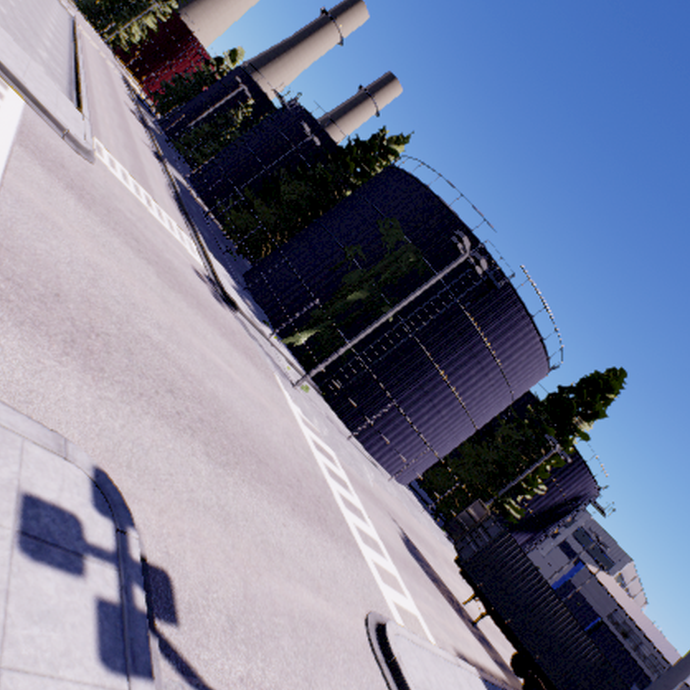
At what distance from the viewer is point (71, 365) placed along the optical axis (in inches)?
337

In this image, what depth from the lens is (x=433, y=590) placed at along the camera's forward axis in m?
21.1

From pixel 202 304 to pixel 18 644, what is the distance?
15.7 meters

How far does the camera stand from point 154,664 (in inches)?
227

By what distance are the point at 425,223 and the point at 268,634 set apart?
2498cm

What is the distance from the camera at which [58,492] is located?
5.94 m

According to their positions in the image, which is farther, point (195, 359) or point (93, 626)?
point (195, 359)

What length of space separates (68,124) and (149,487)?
629 inches

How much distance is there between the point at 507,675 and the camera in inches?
886

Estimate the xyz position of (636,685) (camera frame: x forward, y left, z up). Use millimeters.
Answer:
(57706, -32542, -37774)

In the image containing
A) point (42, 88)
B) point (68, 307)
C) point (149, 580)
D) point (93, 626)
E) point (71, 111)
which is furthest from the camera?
point (71, 111)

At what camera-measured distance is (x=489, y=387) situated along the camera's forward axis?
103 ft

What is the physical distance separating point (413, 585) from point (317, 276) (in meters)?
17.7

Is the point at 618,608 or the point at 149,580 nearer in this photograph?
the point at 149,580

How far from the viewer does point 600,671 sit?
22.2 m

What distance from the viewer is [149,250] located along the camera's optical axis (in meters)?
18.1

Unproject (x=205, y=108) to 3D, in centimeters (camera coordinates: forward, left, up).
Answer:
(6324, 1631, 2825)

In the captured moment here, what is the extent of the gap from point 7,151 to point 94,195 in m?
4.11

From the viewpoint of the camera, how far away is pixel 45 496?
18.8 feet

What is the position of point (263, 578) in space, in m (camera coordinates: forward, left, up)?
(9.29, 1.34, -3.95)

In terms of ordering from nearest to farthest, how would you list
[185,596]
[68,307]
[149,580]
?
[149,580], [185,596], [68,307]

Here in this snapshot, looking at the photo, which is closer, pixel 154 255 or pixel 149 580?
pixel 149 580

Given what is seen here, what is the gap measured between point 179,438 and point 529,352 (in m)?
25.3
